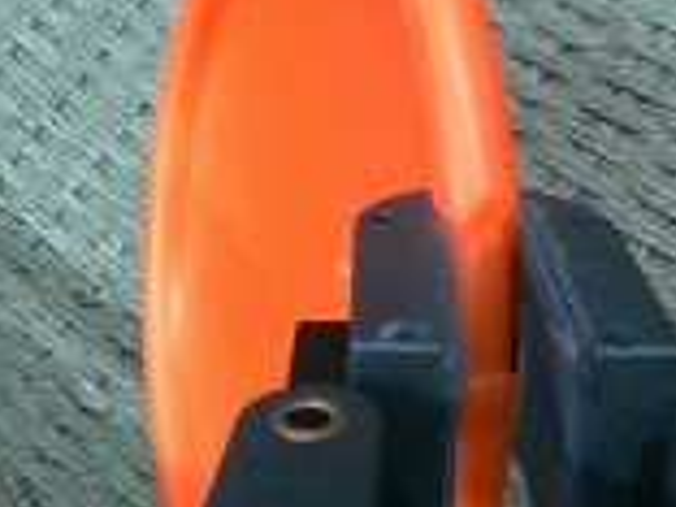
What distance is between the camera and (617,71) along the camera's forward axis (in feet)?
0.843

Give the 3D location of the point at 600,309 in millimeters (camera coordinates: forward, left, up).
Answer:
(78, -22, -5)

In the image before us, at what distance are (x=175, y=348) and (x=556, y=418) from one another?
159 mm

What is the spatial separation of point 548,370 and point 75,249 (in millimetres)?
223

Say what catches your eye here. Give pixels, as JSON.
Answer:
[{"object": "plate", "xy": [301, 88]}]

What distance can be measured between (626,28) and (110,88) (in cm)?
15.8

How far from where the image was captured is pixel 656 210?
24.3 cm

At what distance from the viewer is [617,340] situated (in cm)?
7.4

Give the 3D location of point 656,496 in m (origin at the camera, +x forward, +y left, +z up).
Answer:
(0.075, -0.025, -0.019)

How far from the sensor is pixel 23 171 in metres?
0.296

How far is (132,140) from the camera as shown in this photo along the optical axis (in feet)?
0.954

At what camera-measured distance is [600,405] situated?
0.073 metres

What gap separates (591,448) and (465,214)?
3.0cm

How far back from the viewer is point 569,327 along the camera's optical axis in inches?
3.05

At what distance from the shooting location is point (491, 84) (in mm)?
100
